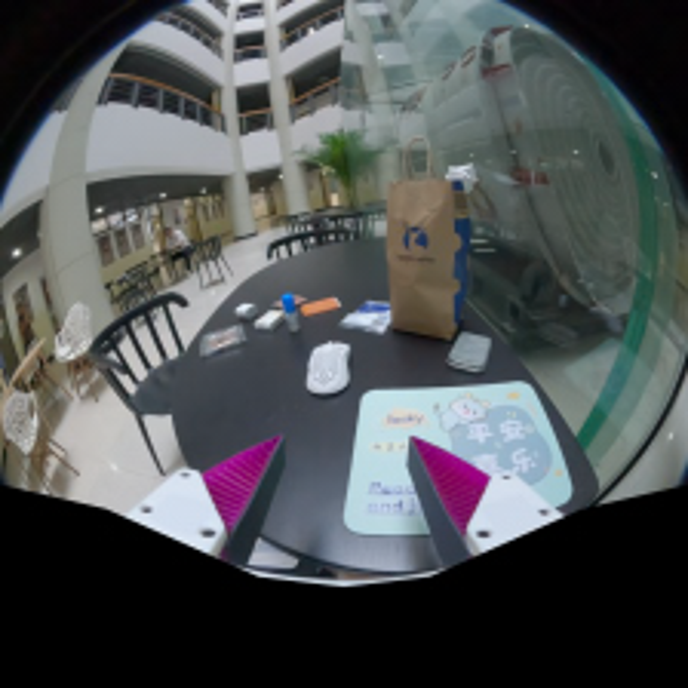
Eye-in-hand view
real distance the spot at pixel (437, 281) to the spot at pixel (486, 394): 20cm
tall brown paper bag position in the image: (422, 253)
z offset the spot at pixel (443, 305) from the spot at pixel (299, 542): 24cm
